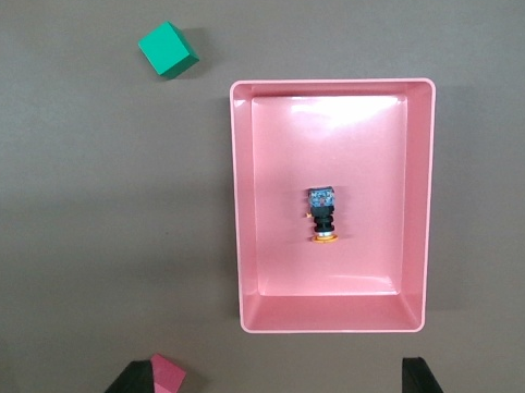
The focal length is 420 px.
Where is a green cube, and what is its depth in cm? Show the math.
Pixel: (167, 49)
Opposite edges: (150, 63), (184, 39)
Size in pixels = sqrt((184 - 150)**2 + (63 - 39)**2) = 42 px
Actual size ~ 5.3 cm
Depth = focal length * actual size / size in pixels = 420 * 5.3 / 42 = 53.0 cm
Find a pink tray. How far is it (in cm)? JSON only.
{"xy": [355, 136], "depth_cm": 59.7}
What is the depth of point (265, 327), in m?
0.565
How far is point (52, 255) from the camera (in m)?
0.643
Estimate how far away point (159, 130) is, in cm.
60.1
